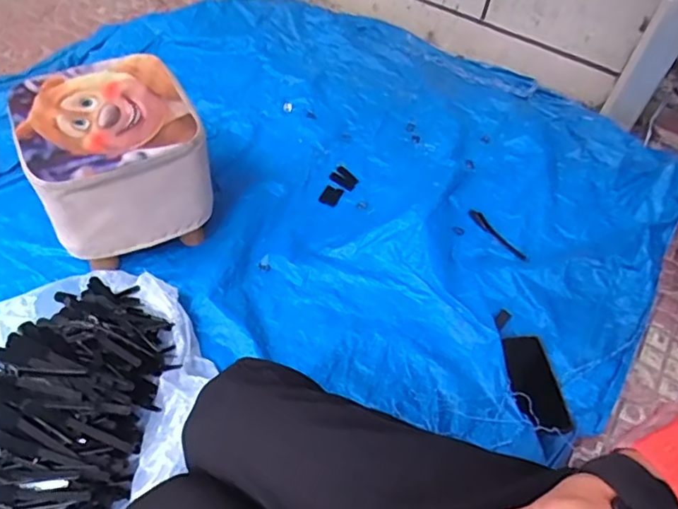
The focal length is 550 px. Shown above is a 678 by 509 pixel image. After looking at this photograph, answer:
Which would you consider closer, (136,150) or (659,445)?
(659,445)

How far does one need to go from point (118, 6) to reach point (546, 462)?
1.521 metres

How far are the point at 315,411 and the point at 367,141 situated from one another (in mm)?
888

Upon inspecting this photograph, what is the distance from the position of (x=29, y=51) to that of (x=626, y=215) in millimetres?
1467

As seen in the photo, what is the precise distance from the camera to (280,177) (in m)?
1.120

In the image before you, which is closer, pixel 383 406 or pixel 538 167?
pixel 383 406

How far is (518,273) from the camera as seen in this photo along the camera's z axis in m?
1.013

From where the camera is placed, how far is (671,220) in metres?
1.052

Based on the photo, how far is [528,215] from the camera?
1119mm

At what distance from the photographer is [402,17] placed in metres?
1.466

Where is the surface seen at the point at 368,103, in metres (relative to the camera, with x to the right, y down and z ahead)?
(0.068, -0.353, 1.296)

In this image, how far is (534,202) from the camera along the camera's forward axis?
1.151m

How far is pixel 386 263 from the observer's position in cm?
100.9

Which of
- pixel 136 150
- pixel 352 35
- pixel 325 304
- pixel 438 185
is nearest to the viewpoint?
pixel 136 150

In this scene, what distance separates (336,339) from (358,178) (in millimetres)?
387

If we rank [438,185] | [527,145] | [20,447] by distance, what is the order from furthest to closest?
[527,145]
[438,185]
[20,447]

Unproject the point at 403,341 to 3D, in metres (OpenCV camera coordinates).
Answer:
(0.106, 0.144, 0.917)

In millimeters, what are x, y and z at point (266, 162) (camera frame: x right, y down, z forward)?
(-151, -192, 1143)

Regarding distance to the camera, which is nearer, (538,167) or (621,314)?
(621,314)

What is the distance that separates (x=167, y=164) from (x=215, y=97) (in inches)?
19.77

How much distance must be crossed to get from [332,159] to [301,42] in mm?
426

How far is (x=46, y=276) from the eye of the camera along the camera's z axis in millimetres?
958

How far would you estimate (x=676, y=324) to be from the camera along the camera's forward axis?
3.288 feet
